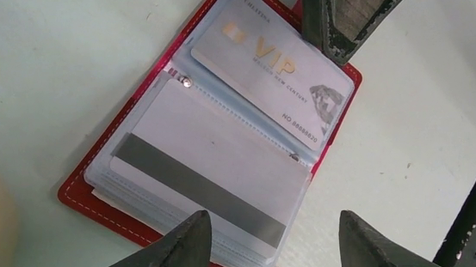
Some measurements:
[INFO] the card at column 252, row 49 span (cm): 9
